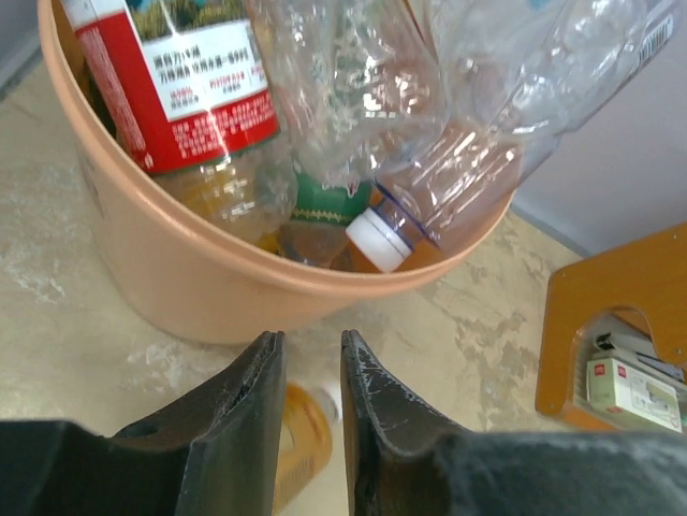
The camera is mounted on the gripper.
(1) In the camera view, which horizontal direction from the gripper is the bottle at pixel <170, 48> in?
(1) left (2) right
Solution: 1
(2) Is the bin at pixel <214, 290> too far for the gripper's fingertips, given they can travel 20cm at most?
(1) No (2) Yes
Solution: 1
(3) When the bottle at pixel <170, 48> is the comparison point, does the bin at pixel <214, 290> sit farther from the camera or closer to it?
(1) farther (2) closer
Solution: 1
